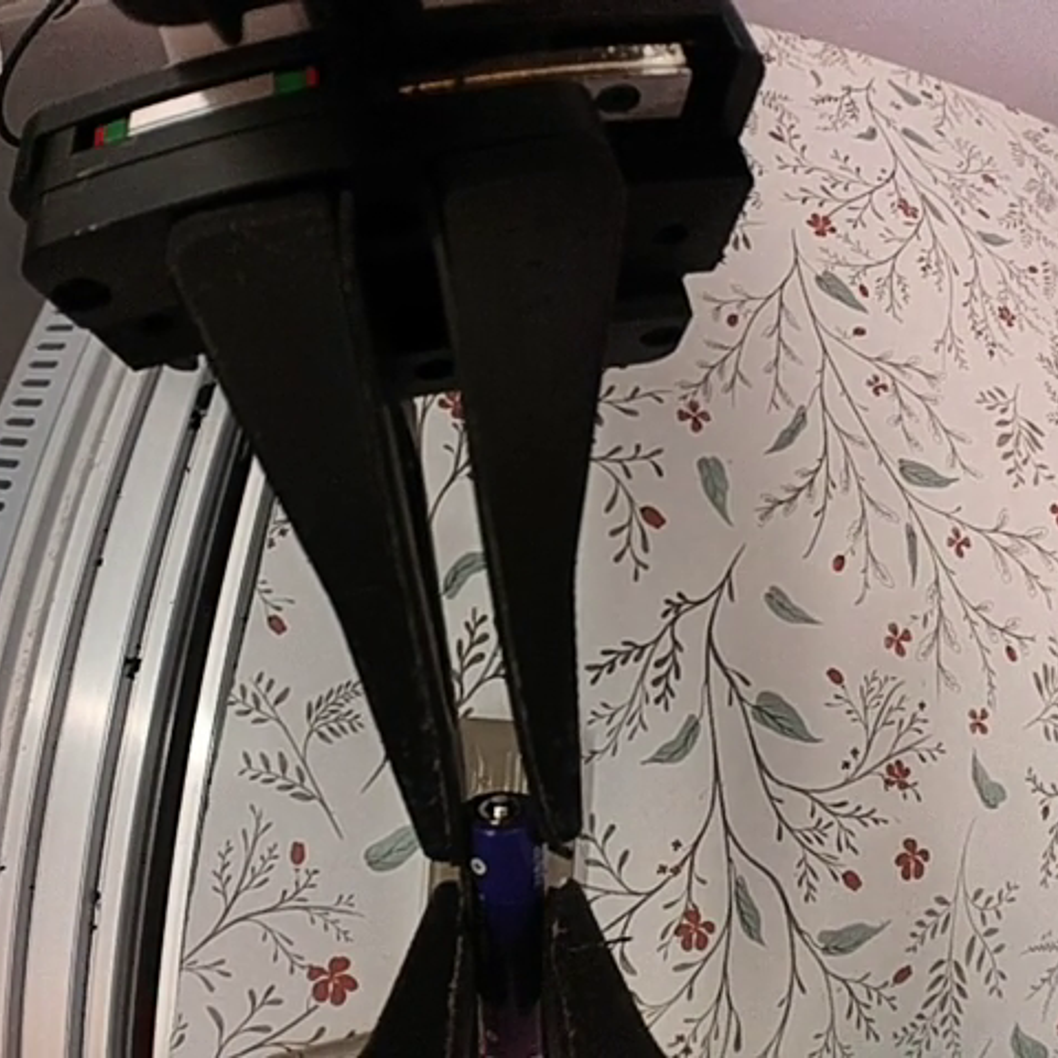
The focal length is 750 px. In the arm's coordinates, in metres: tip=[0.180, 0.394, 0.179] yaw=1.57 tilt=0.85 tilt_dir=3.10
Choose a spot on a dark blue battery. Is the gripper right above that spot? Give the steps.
Dark blue battery: at (508, 854)
Spot straight below the gripper: (508, 908)
Error right in the image ≈ -0.001 m
Error up in the image ≈ 0.008 m
Image right, in the arm's axes = (cos(yaw), sin(yaw)) = (cos(1.57), sin(1.57)) = (0.001, 1.000)
Image up, in the arm's axes = (-sin(yaw), cos(yaw)) = (-1.000, 0.001)
Move = error right · image right + error up · image up = -0.001 · (0.001, 1.000) + 0.008 · (-1.000, 0.001) = (-0.008, -0.001) m
New position = tip + move = (0.180, 0.394) + (-0.008, -0.001) = (0.172, 0.393) m
Length of the move = √((-0.008)² + (-0.001)²) = 0.008 m
Lined up (within 0.02 m)? 0.008 < 0.02, so yes
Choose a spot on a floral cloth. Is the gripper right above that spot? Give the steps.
Floral cloth: at (889, 571)
Spot straight below the gripper: (508, 908)
Error right in the image ≈ 0.177 m
Error up in the image ≈ 0.106 m
Image right, in the arm's axes = (cos(yaw), sin(yaw)) = (cos(1.57), sin(1.57)) = (0.001, 1.000)
Image up, in the arm's axes = (-sin(yaw), cos(yaw)) = (-1.000, 0.001)
Move = error right · image right + error up · image up = 0.177 · (0.001, 1.000) + 0.106 · (-1.000, 0.001) = (-0.106, 0.177) m
New position = tip + move = (0.180, 0.394) + (-0.106, 0.177) = (0.074, 0.571) m
Length of the move = √((-0.106)² + 0.177²) = 0.206 m
Lined up (within 0.02 m)? 0.206 ≥ 0.02, so no
